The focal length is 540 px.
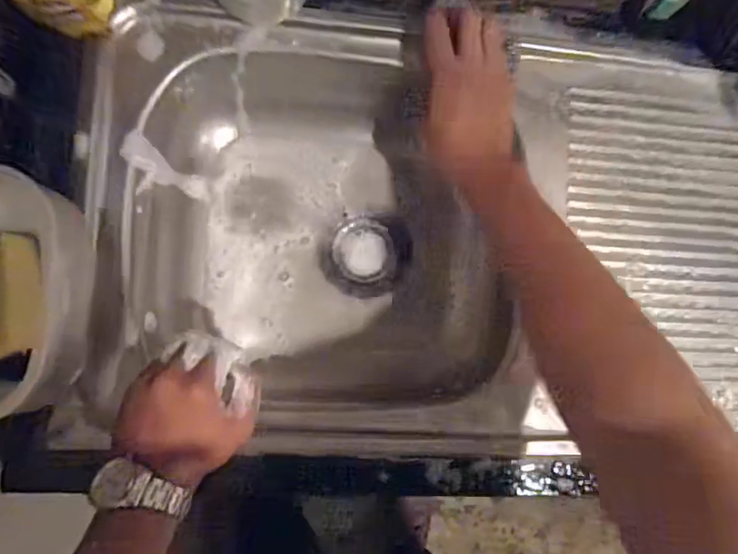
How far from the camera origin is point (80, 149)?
0.517 m

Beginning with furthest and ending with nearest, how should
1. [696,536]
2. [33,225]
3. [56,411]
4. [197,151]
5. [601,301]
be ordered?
1. [197,151]
2. [56,411]
3. [33,225]
4. [601,301]
5. [696,536]

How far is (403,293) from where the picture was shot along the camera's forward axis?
623 millimetres

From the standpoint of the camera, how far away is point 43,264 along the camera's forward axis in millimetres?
434

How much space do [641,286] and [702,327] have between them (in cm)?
8.2

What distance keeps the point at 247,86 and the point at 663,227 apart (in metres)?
0.483

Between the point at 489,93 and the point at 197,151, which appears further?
the point at 197,151

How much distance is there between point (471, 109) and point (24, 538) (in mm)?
600

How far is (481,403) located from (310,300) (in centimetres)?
22.8

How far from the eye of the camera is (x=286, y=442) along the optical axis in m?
0.493

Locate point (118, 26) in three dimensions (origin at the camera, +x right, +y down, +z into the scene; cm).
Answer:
(-22.4, -22.6, 53.8)

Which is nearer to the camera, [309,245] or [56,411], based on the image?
[56,411]

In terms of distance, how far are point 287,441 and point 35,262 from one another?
24.2 cm

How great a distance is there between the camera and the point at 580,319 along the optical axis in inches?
15.40

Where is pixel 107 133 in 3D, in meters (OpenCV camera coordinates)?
(-0.232, -0.128, 0.528)

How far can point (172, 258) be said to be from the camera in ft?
1.901

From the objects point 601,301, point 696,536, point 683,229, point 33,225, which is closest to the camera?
point 696,536

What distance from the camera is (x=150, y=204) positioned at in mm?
561

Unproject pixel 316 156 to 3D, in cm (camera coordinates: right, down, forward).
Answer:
(-5.6, -13.7, 64.4)

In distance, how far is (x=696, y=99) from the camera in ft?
1.803

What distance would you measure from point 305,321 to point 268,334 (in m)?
0.043

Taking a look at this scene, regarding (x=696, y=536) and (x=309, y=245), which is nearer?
(x=696, y=536)

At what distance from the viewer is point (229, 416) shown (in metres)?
0.457
